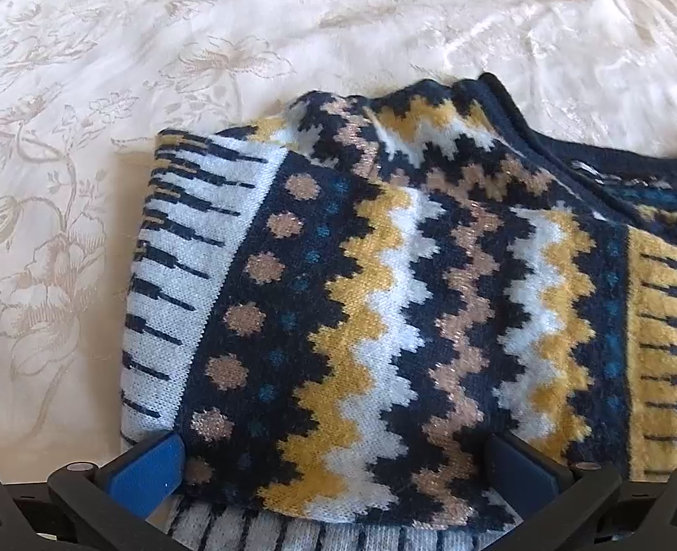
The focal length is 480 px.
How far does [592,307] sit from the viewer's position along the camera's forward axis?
14.7 cm

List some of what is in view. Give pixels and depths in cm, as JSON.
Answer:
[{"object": "sweater", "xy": [406, 298], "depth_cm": 14.9}]

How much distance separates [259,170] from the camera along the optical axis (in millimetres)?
171

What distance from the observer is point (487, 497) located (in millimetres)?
114

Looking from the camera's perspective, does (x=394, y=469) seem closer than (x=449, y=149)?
Yes

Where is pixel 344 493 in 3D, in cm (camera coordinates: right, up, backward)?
(0.2, -5.7, -11.6)

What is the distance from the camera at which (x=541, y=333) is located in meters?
0.142

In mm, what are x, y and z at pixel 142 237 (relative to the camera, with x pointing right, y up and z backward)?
(-68, 15, -157)

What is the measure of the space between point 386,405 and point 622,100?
23.8 cm

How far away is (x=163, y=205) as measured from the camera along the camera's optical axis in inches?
6.42

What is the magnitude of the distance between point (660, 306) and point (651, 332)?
0.039 ft

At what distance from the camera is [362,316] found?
0.474ft

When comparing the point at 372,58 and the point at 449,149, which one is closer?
the point at 449,149

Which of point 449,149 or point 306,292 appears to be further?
point 449,149

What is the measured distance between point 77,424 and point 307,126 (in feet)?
0.485

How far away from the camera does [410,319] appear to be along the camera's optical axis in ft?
0.475

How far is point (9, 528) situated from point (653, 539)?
0.109 metres

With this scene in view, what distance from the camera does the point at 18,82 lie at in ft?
0.834
